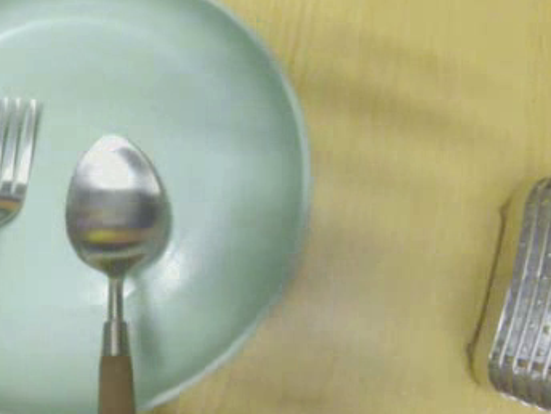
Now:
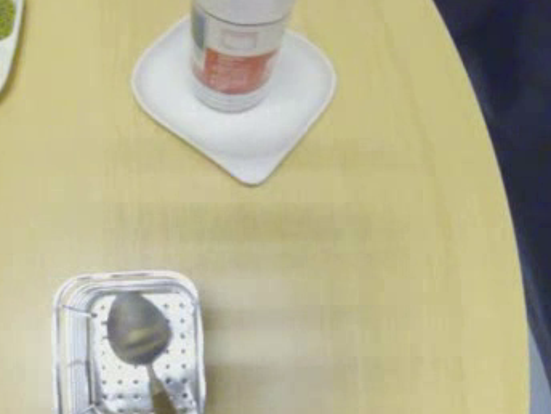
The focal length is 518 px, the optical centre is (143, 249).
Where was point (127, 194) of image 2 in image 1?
[547, 64]
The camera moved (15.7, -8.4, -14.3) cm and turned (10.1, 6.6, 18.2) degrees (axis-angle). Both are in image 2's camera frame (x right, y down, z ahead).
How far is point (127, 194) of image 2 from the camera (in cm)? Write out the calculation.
Same point in image 1: (547, 64)
Lens distortion: too large to triangulate
Depth ≈ 37.0 cm
